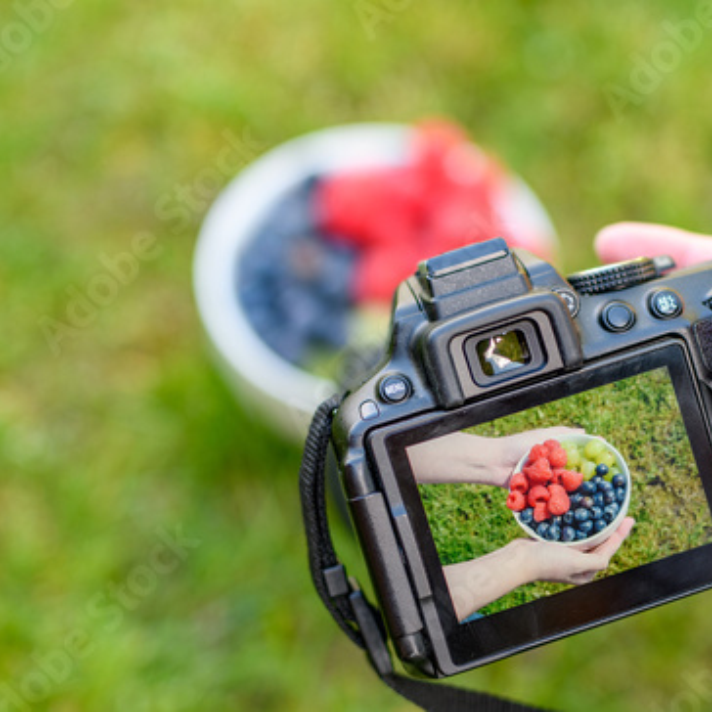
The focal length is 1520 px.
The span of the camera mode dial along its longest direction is three centimetres.
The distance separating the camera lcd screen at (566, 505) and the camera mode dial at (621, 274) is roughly seven centimetres.
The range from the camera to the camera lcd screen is forty-one centimetres.
